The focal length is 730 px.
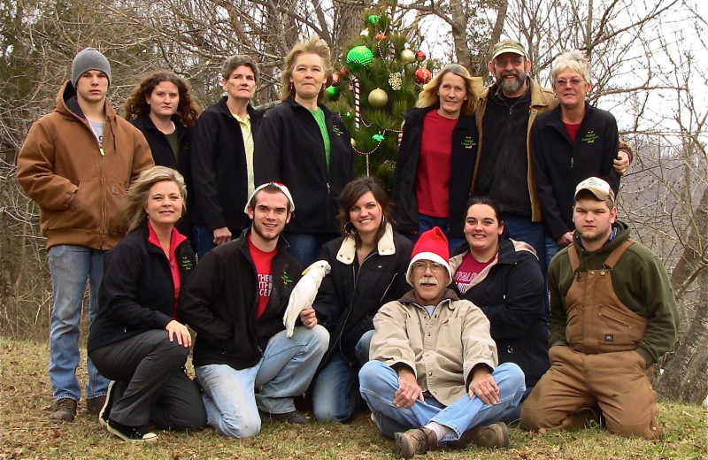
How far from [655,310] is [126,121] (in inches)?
141

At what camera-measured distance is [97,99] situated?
185 inches

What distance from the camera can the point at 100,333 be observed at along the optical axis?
4.31 m

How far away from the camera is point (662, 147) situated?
10.8 metres

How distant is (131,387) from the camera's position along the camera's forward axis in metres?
4.18

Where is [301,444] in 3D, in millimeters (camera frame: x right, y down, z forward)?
(-300, 1221, 4168)

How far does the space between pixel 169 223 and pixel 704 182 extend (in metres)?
8.59

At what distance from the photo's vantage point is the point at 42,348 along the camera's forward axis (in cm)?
764

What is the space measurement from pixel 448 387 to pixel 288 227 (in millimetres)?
1654

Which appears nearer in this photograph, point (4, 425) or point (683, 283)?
point (4, 425)

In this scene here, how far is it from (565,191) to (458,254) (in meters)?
0.90

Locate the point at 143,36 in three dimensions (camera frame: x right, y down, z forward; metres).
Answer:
(-3.55, -3.27, 12.39)

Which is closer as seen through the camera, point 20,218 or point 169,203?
point 169,203

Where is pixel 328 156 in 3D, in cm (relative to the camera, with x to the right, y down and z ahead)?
(-18, -53, 529)

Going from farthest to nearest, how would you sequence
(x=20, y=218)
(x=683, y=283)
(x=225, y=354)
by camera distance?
(x=20, y=218)
(x=683, y=283)
(x=225, y=354)

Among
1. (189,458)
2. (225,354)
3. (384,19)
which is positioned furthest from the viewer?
(384,19)

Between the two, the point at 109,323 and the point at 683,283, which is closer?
the point at 109,323

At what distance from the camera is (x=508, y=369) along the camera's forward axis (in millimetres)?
4066

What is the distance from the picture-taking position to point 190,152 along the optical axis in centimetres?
526

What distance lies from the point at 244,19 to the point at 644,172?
709cm

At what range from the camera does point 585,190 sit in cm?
450

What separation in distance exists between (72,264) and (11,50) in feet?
38.9

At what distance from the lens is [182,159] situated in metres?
5.34
